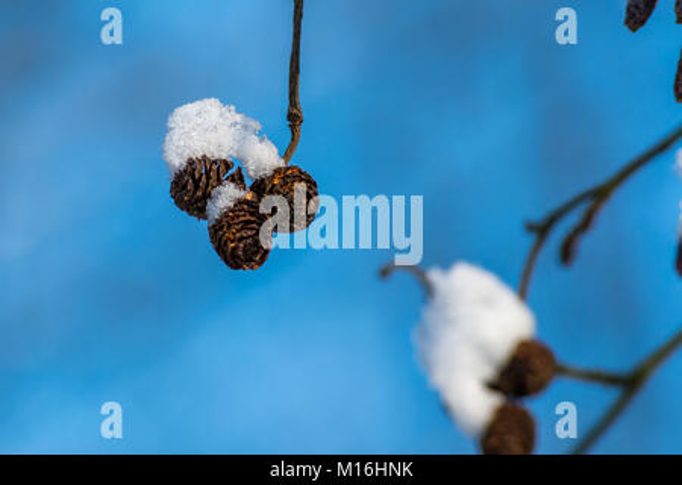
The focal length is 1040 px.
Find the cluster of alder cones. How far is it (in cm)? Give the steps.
Pixel: (246, 206)
Edges: (170, 191), (311, 220)
Apparent size = sqrt((311 - 170)**2 + (220 - 191)**2) = 144 px
Actual size ~ 2.8 cm
Distance = focal length * actual size / apparent size = 1040 * 2.8 / 144 = 20.2 cm
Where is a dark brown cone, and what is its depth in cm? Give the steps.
Pixel: (240, 235)
Edges: (240, 269), (247, 193)
Apparent size = sqrt((247 - 240)**2 + (269 - 193)**2) = 76 px
Actual size ~ 1.5 cm
Distance = focal length * actual size / apparent size = 1040 * 1.5 / 76 = 20.5 cm
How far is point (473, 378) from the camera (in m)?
0.13
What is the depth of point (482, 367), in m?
0.13
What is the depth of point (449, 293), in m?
0.13
